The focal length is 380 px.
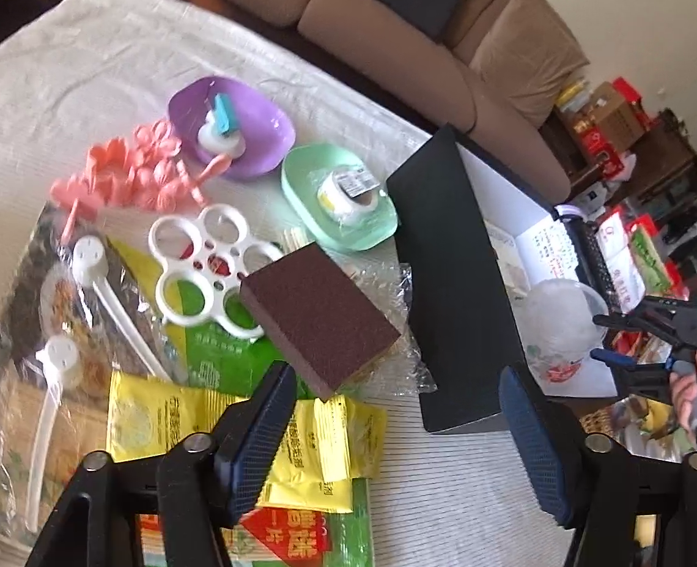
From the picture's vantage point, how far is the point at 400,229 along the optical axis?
422 millimetres

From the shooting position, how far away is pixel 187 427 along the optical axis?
187 millimetres

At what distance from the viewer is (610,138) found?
1710mm

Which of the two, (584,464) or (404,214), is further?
(404,214)

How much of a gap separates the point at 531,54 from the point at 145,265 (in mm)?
1670

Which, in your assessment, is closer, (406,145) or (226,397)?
(226,397)

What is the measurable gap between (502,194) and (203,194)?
412 millimetres

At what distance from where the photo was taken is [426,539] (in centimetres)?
25.7

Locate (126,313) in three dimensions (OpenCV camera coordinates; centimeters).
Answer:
(-14.2, 2.0, 21.0)

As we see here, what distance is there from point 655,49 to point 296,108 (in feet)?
7.52

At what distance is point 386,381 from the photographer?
308 mm

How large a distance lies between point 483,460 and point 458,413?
10.3 cm

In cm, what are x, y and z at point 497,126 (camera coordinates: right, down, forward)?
(49.6, -53.5, 112.8)

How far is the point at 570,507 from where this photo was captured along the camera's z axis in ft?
0.20

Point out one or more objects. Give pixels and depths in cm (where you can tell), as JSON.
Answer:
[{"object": "cup", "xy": [559, 328]}, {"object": "brown sponge block", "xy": [319, 325], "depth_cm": 24.2}, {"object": "white ring holder", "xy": [205, 267]}, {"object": "purple dish", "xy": [262, 128], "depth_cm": 36.9}, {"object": "black box", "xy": [455, 292], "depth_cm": 32.5}]

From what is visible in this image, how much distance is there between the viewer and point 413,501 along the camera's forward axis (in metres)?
0.27

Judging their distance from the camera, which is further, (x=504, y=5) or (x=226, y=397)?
(x=504, y=5)

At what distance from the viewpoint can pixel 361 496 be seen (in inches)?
9.45
